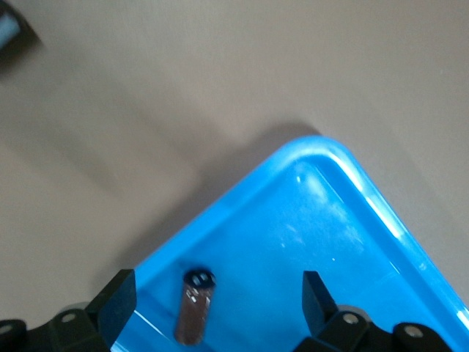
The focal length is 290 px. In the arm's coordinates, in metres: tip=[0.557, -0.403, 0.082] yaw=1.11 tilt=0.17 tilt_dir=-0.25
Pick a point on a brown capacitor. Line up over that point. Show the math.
Brown capacitor: pixel (199, 281)
Going straight down, the gripper lands at: (221, 225)
Offset right in the image ~ -0.020 m
Offset up in the image ~ -0.042 m
Image right, in the arm's axes = (cos(yaw), sin(yaw)) = (cos(1.11), sin(1.11)) = (0.445, 0.896)
Image up, in the arm's axes = (-sin(yaw), cos(yaw)) = (-0.896, 0.445)
Move = offset right * image right + offset up * image up = -0.020 * (0.445, 0.896) + (-0.042) * (-0.896, 0.445) = (0.029, -0.037) m
Target = tip + move = (0.557, -0.403) + (0.029, -0.037) = (0.586, -0.440) m
Length of the move = sqrt(0.029**2 + (-0.037)**2) = 0.047 m
Lined up before the move (within 0.02 m)? 0.047 >= 0.02, so no
